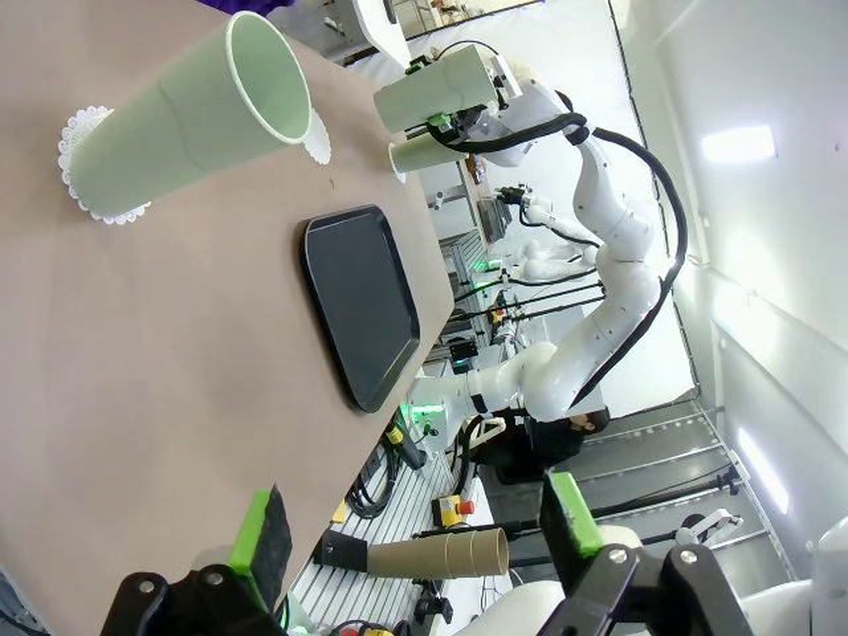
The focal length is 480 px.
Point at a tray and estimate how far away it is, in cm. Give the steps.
Pixel: (361, 304)
Edges: (334, 213), (390, 391)
Size in pixels = sqrt((390 - 334)^2 + (391 - 213)^2) = 187 px
Physical size: about 26.7 cm
Depth = focal length * physical size / size in pixels = 480 * 26.7 / 187 = 68.5 cm
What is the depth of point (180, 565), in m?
0.28
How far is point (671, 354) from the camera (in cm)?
383.7
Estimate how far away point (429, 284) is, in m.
1.06
